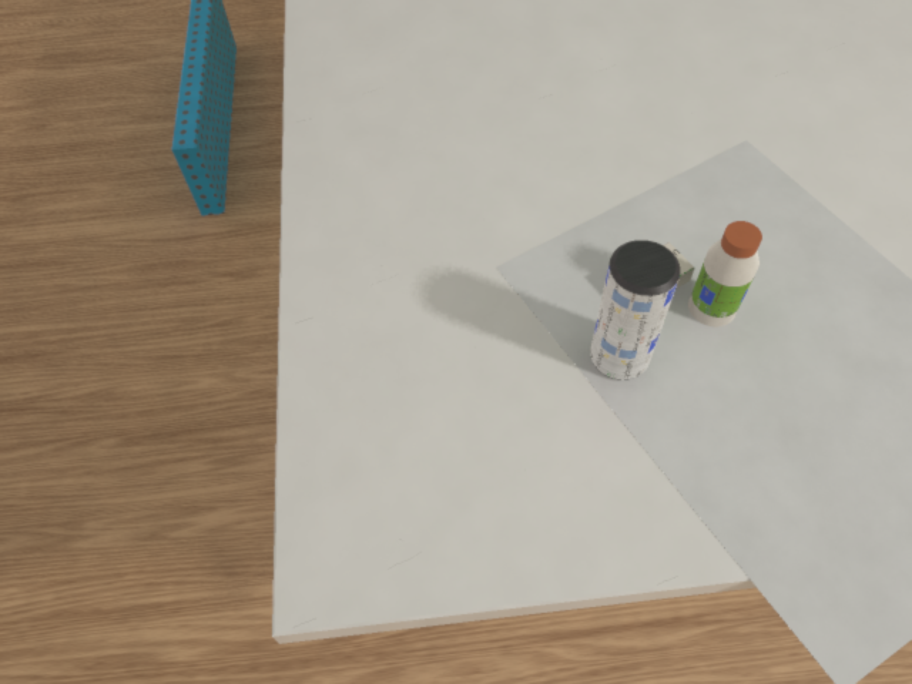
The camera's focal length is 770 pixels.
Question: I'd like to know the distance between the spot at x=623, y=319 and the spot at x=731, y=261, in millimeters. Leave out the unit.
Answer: 115

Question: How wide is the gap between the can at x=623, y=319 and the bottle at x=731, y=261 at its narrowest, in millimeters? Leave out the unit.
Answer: 57

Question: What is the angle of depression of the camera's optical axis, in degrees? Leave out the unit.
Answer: 57

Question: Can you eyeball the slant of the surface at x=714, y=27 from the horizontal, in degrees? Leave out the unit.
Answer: 0

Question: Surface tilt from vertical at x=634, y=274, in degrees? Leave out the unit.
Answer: 90

